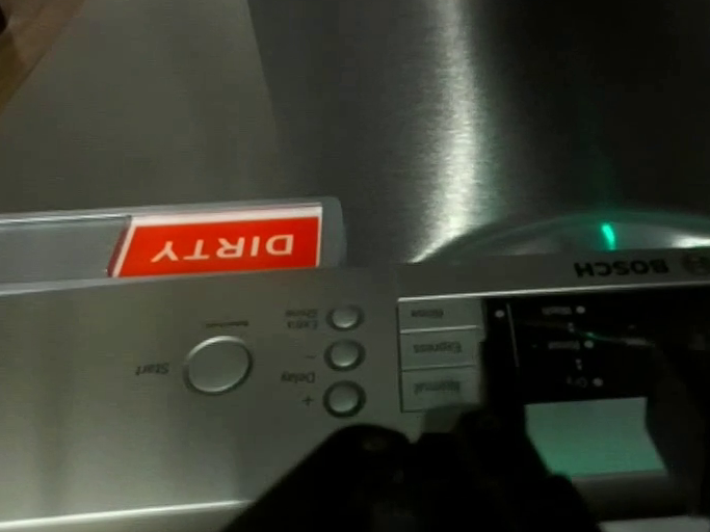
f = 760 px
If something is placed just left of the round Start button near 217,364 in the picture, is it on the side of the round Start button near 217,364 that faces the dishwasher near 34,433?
yes

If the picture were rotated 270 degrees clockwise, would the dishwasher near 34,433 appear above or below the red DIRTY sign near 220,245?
below

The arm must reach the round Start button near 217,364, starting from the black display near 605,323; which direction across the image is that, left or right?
left

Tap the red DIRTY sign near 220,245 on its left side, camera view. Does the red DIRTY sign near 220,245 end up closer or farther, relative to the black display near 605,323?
closer

